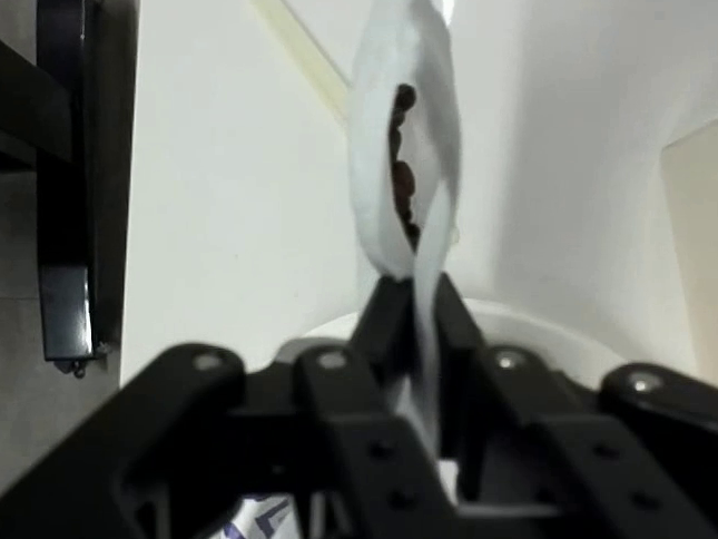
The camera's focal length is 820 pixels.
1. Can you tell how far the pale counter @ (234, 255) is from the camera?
The camera is 36.0 cm from the pale counter @ (234, 255).
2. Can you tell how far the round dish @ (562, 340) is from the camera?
The camera is 34.1 cm from the round dish @ (562, 340).
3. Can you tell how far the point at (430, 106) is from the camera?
The camera is 16.2 cm from the point at (430, 106).
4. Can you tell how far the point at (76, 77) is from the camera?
The camera is 108.2 cm from the point at (76, 77).
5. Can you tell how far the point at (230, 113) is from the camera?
The camera is 36.4 cm from the point at (230, 113).
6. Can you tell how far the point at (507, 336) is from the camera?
The camera is 34.1 cm from the point at (507, 336).
